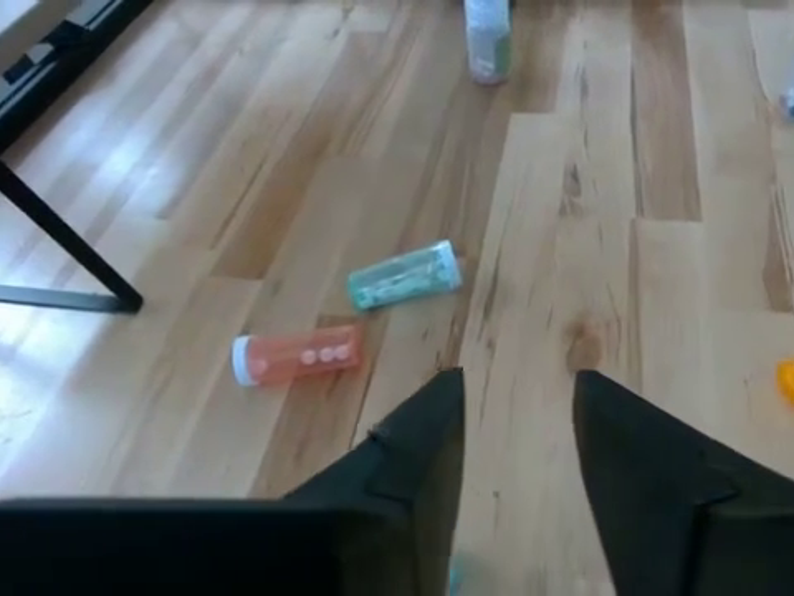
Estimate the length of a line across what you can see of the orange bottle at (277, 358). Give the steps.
True size ≈ 6.5 cm
Edge pixels: (232, 363), (360, 349)
Size in pixels = sqrt((360 - 232)^2 + (363 - 349)^2) = 129 px
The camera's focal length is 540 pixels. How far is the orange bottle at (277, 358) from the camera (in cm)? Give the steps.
Distance = focal length * true size / size in pixels = 540 * 6.5 / 129 = 27.2 cm
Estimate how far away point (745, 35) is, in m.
0.44
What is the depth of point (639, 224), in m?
0.33
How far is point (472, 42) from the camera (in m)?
0.41
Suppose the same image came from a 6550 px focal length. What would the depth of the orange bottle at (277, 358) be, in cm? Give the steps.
Distance = focal length * true size / size in pixels = 6550 * 6.5 / 129 = 330.0 cm
